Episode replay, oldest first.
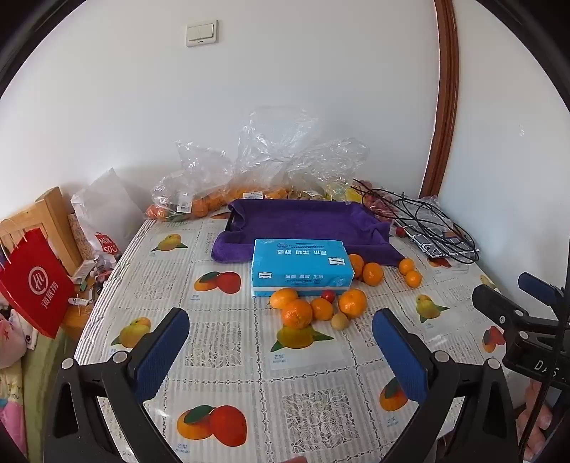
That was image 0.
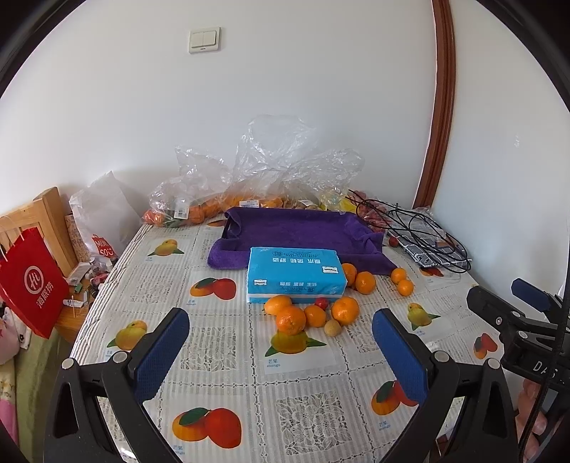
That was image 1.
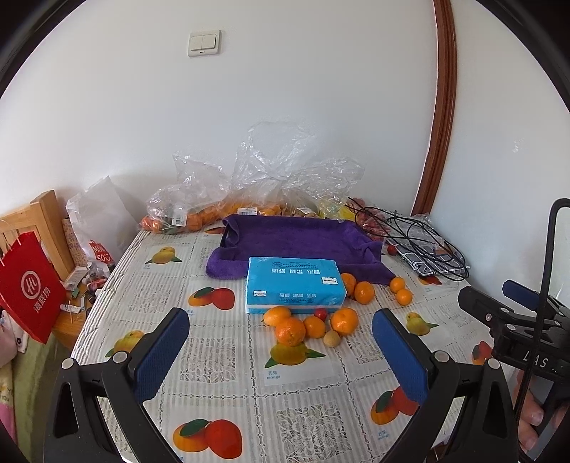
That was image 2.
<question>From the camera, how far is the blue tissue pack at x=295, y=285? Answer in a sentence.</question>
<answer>I'd say 12.9 inches.</answer>
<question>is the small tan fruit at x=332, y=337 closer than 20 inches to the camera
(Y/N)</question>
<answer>Y</answer>
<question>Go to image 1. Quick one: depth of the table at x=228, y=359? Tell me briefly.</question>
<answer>10.1 inches.</answer>
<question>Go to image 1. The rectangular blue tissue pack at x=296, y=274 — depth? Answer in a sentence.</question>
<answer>It's 13.0 inches away.</answer>
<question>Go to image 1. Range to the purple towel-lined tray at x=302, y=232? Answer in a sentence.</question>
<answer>The depth is 21.6 inches.</answer>
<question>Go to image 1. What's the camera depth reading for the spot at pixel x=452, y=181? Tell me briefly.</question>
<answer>22.8 inches or so.</answer>
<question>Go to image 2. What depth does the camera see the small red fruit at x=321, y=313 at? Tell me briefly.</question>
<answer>13.0 inches or so.</answer>
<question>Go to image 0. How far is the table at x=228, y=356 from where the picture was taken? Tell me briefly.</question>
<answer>Estimated at 10.0 inches.</answer>
